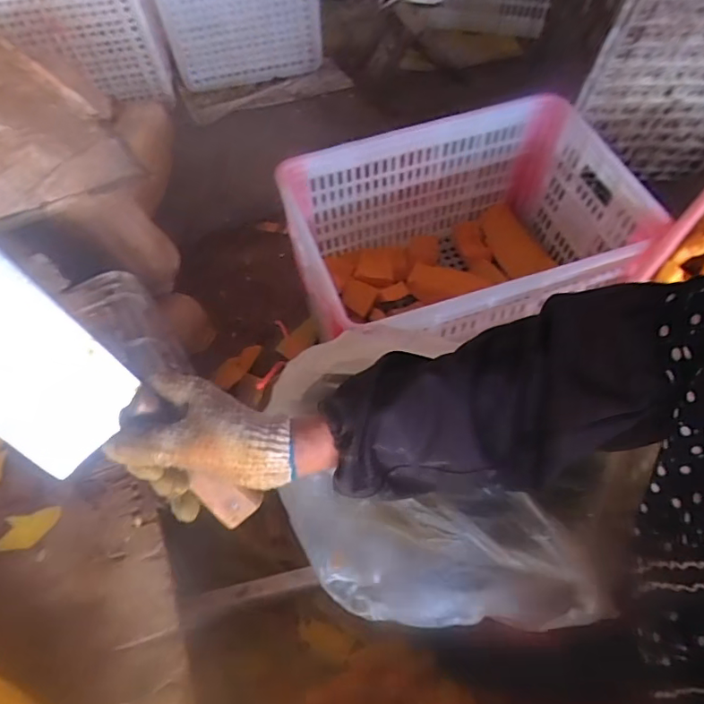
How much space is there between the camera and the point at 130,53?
1166 millimetres

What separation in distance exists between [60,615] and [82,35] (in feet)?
3.625

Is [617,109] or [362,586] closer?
[362,586]

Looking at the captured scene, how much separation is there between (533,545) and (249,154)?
1159mm

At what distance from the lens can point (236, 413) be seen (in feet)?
1.235

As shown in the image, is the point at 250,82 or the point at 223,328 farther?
the point at 250,82

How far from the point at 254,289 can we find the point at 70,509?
0.647 metres

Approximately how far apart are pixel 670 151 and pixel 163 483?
4.175ft

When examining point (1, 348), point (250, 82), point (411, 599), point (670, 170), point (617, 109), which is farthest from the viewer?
point (250, 82)

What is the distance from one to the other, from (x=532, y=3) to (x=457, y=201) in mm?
871

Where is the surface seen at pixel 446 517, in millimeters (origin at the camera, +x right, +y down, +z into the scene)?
(74, 130, 425)

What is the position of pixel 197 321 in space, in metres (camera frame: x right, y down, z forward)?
(-0.286, -0.056, 1.004)

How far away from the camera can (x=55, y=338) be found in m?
0.360

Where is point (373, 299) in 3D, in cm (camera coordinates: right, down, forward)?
(3.9, -9.7, 100.5)

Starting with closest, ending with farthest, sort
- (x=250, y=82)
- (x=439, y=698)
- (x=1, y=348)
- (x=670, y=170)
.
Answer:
(x=1, y=348) < (x=439, y=698) < (x=670, y=170) < (x=250, y=82)

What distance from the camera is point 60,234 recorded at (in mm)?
828

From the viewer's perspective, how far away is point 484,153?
3.389 feet

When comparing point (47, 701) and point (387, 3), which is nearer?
point (47, 701)

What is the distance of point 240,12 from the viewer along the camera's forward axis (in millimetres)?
1250

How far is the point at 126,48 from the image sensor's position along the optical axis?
3.799 ft

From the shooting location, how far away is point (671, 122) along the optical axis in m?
1.100

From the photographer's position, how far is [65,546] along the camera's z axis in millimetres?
531

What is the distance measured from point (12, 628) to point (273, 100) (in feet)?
4.055
